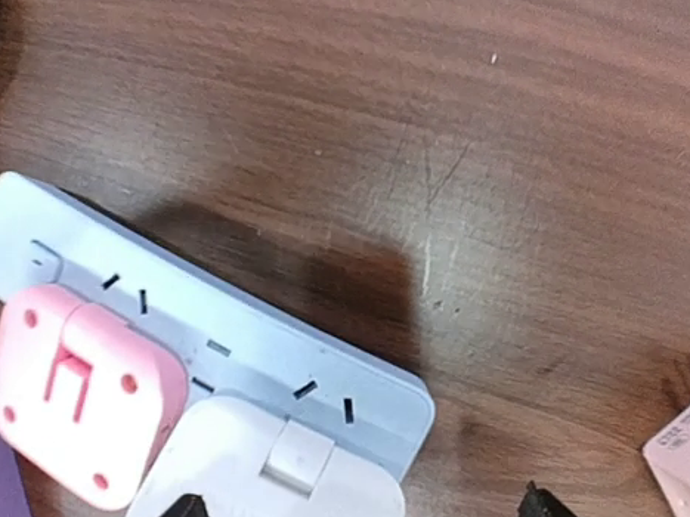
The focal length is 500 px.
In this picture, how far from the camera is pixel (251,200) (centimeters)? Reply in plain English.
17.2 cm from the camera.

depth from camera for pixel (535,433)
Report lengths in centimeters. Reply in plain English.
Roughly 15.7 cm.

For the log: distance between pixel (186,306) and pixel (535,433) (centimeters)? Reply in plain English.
My estimate is 12.2 cm.

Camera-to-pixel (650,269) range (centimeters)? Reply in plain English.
15.6 cm, roughly.

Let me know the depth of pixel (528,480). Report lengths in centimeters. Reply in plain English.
It's 15.7 cm away.

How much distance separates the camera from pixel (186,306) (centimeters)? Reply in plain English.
Roughly 14.4 cm from the viewpoint.

